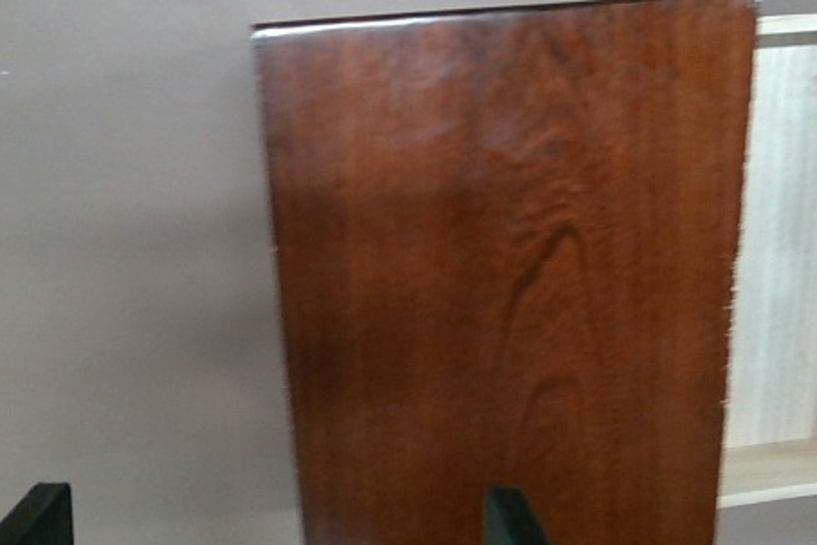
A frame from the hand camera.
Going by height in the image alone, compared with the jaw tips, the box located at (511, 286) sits higher.
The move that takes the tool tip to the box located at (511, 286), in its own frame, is 11.1 cm to the right, 1.8 cm up and 21.7 cm forward.
